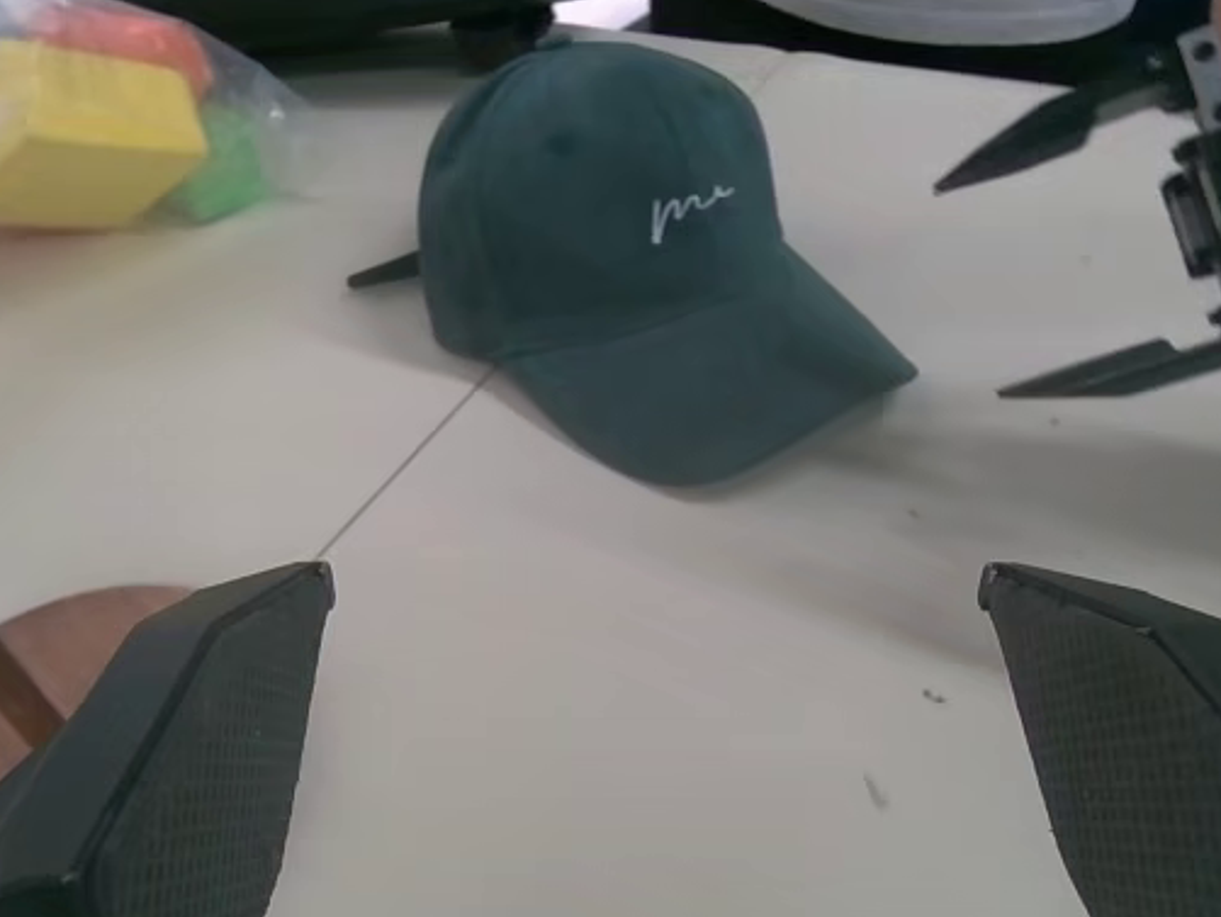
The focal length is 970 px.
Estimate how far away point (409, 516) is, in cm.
36.5
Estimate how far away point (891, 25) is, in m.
0.682
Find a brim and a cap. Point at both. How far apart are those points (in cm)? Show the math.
Brim: at (694, 400), depth ≈ 37.2 cm
Cap: at (606, 259), depth ≈ 38.3 cm
Difference across the image ≈ 6.7 cm
Depth difference = 38.3 − 37.2 = 1.1 cm
Straight-line distance = √(difference across the image² + depth difference²) = √(6.7² + 1.1²) = 6.8 cm
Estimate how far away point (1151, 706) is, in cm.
7.4
